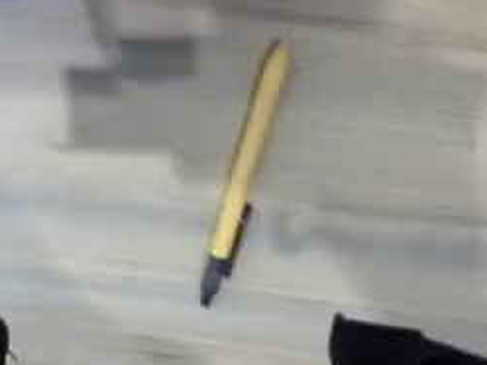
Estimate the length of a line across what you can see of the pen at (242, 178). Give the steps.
Real size ≈ 14.9 cm
Opposite edges: (208, 306), (280, 40)
Size in the image = √((280 − 208)² + (306 − 40)²) = 276 px
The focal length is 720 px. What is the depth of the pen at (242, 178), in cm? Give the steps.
Distance = focal length × real size / size in the image = 720 × 14.9 / 276 = 38.9 cm
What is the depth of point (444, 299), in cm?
40.7
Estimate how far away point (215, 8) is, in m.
0.33
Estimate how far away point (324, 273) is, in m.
0.40
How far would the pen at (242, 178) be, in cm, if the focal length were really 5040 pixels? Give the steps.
Distance = focal length × real size / size in the image = 5040 × 14.9 / 276 = 272.1 cm
